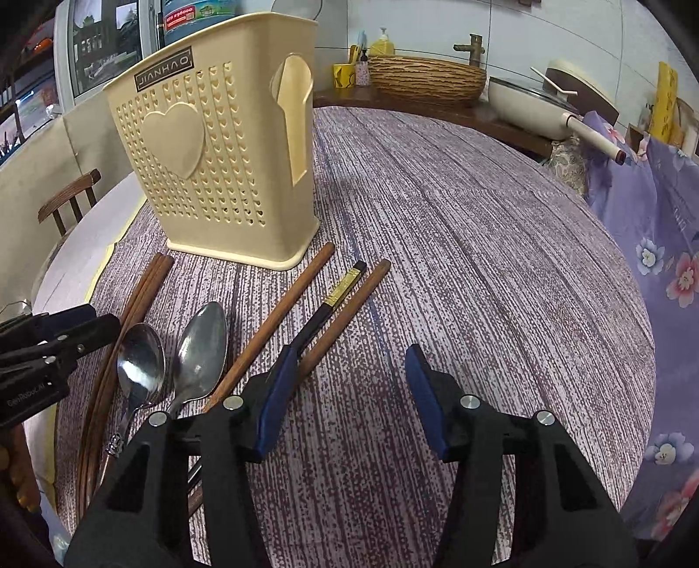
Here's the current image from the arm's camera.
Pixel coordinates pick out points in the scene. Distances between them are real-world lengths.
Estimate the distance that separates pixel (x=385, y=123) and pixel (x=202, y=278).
410 mm
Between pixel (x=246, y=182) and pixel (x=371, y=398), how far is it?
128 mm
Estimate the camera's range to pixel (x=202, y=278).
170 mm
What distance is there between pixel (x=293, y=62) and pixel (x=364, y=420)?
182 mm
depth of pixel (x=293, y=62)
103 mm
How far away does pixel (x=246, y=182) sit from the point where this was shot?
130 mm
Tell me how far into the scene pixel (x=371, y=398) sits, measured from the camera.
119 mm
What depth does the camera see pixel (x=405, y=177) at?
266 mm
